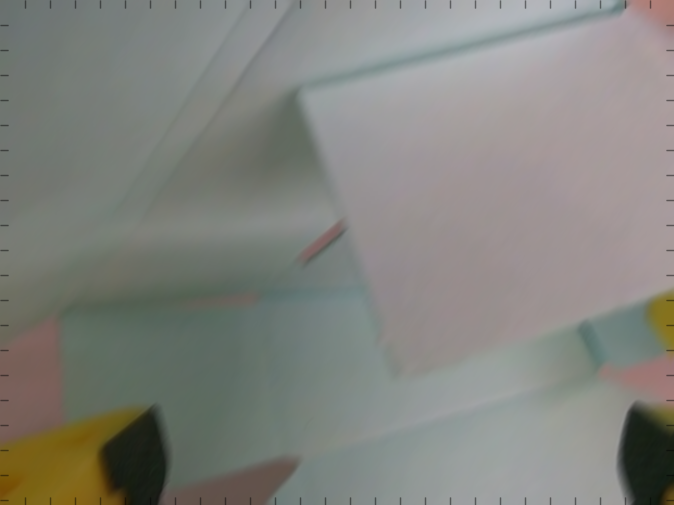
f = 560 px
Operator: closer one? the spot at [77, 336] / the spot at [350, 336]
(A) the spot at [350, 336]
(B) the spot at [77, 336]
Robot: (B)
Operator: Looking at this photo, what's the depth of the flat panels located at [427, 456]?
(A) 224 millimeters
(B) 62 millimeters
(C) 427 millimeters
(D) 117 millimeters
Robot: (A)
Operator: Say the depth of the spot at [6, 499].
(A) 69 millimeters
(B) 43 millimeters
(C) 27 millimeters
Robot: (A)
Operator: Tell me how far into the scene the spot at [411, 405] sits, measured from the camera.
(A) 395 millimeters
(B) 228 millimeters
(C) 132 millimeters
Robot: (B)
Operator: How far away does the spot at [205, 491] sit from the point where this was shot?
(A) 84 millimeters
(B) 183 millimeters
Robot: (B)
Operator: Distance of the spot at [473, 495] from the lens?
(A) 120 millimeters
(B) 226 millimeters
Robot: (B)
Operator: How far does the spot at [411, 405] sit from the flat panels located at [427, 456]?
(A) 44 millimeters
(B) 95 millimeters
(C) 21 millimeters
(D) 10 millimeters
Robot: (C)
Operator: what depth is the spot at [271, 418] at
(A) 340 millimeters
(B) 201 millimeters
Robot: (B)
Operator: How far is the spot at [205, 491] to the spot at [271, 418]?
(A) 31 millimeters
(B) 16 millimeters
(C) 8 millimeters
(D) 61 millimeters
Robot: (A)
